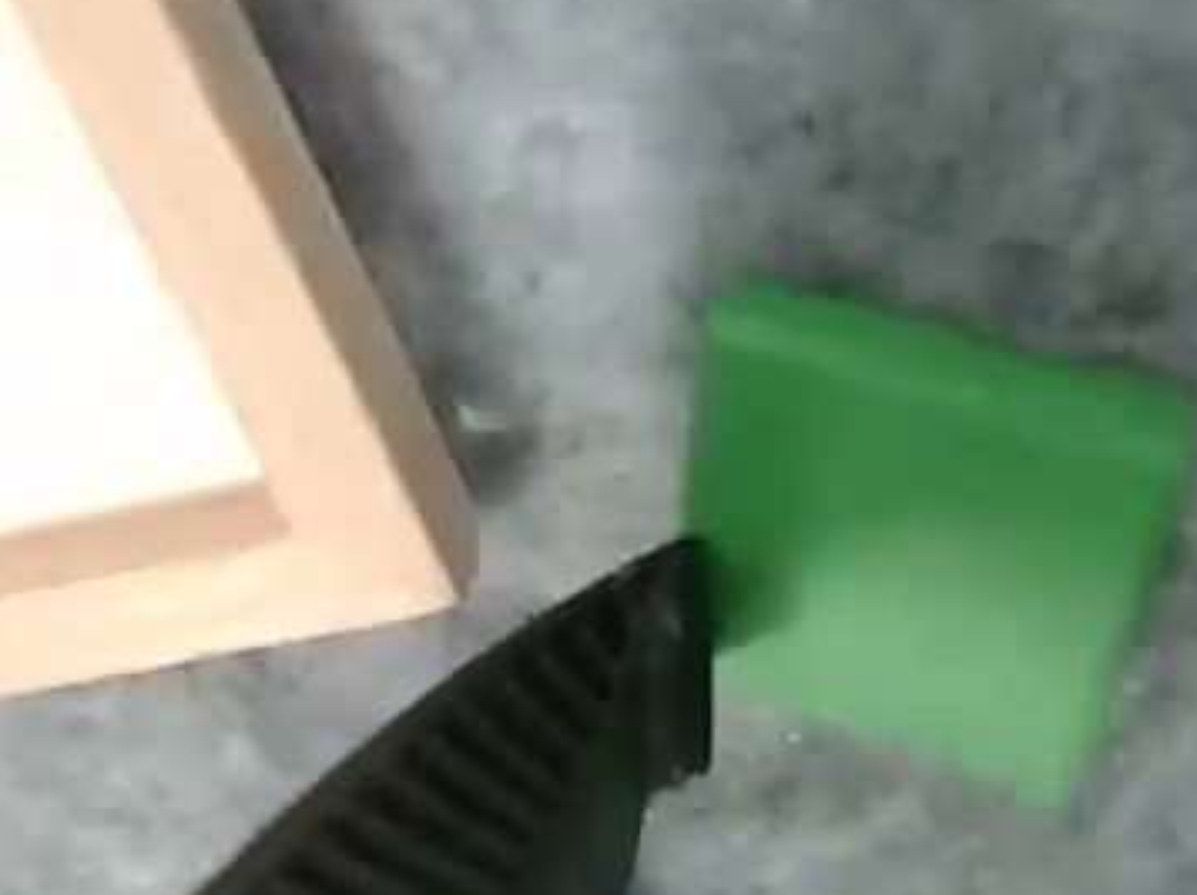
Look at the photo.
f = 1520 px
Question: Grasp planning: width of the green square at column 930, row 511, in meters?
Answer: 0.035 m

